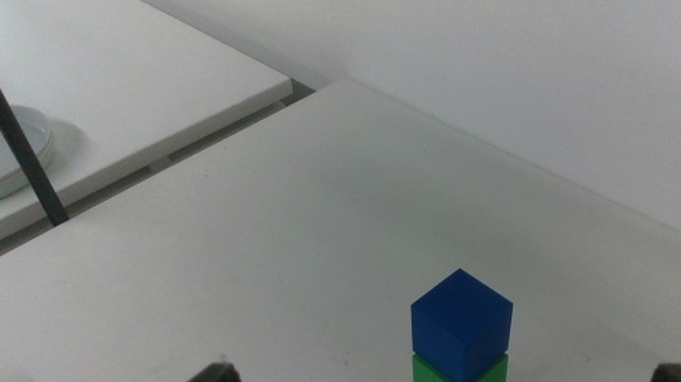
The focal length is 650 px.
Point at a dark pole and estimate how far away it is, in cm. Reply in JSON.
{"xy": [19, 151], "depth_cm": 66.1}
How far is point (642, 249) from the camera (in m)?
0.686
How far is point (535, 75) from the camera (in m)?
0.727
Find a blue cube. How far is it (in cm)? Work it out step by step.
Pixel: (460, 314)
Edges: (429, 293), (496, 360)
Size in the image = √((496 - 429)² + (360 - 293)²) = 95 px
Physical size ≈ 6.6 cm
Distance from the camera = focal length · physical size / size in the image = 650 · 6.6 / 95 = 45.2 cm
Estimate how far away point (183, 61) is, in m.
1.003
